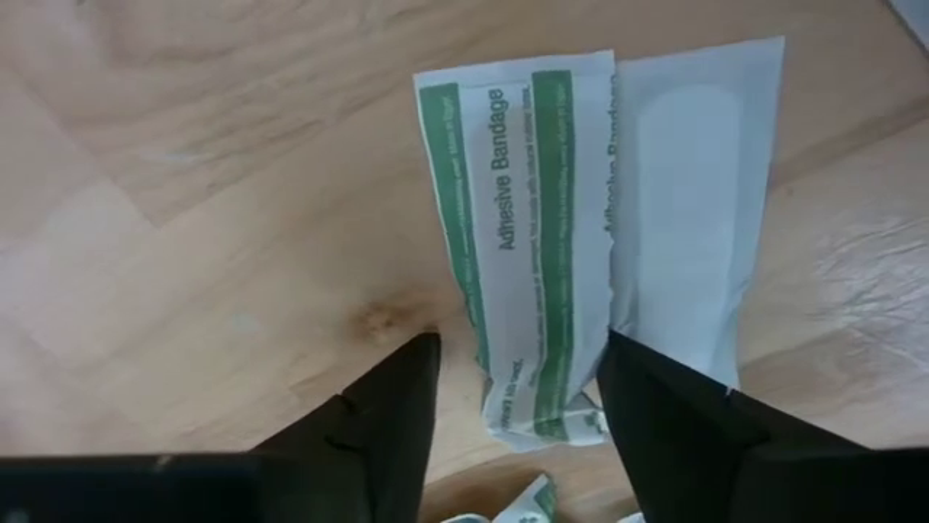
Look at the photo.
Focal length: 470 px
the plain white packet near (690, 218) alignment move from the gripper axis = Right: 3.2 cm; up: 3.4 cm.
distance, fingertips to the green-striped bandage packet near (516, 247) = 3.1 cm.
